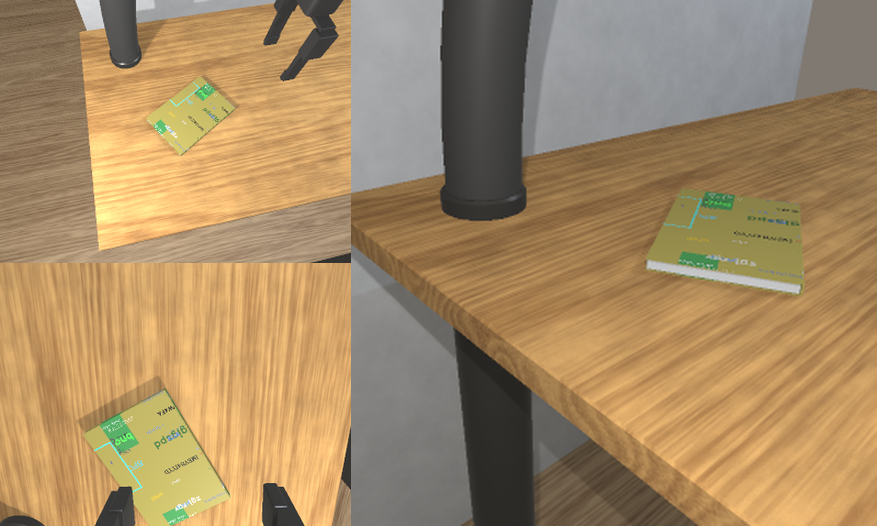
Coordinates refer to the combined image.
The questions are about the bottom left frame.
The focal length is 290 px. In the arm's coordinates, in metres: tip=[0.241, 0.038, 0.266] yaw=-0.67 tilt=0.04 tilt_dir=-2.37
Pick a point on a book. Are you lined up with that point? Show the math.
Book: at (158, 461)
Spot straight below the gripper: (196, 383)
Gap right in the image ≈ -0.057 m
Gap up in the image ≈ -0.112 m
Image right, in the arm's axes = (cos(yaw), sin(yaw)) = (cos(-0.67), sin(-0.67)) = (0.784, -0.621)
Image up, in the arm's axes = (-sin(yaw), cos(yaw)) = (0.621, 0.784)
Move = gap right * image right + gap up * image up = -0.057 * (0.784, -0.621) + (-0.112) * (0.621, 0.784) = (-0.114, -0.052) m
Target = tip + move = (0.241, 0.038) + (-0.114, -0.052) = (0.127, -0.014) m
Distance to move = sqrt((-0.114)^2 + (-0.052)^2) = 0.125 m
Lined up (within 0.02 m)? 0.125 >= 0.02, so no
